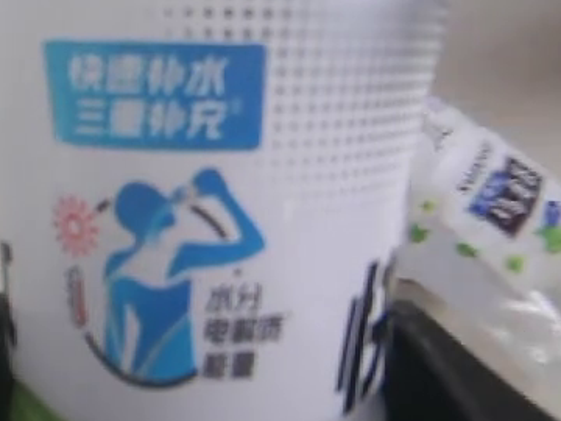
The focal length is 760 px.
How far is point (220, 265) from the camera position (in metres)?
0.074

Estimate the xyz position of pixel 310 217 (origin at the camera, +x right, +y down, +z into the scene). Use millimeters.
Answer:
(3, 1, 77)

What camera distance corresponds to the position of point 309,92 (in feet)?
0.235

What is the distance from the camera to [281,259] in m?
0.076

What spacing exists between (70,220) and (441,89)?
0.936 ft

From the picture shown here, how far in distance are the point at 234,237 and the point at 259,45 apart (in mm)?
18

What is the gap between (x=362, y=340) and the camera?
8.9cm

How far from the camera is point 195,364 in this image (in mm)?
76

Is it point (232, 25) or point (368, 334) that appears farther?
point (368, 334)

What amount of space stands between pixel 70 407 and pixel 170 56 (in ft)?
0.130

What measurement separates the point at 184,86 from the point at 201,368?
0.093 ft

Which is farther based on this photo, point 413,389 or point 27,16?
point 413,389

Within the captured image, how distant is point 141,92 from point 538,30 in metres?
0.315

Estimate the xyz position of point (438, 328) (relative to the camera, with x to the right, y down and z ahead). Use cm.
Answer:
(2.1, 1.6, 11.1)

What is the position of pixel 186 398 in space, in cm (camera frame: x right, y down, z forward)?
(-0.9, 1.9, 7.8)

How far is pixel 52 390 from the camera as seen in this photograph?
0.271 feet

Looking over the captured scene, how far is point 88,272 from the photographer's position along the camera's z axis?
75mm

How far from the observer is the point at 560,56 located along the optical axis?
347 mm

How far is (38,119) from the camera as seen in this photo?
0.072 m

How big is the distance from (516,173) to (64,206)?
228mm

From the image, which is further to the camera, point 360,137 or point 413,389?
point 413,389
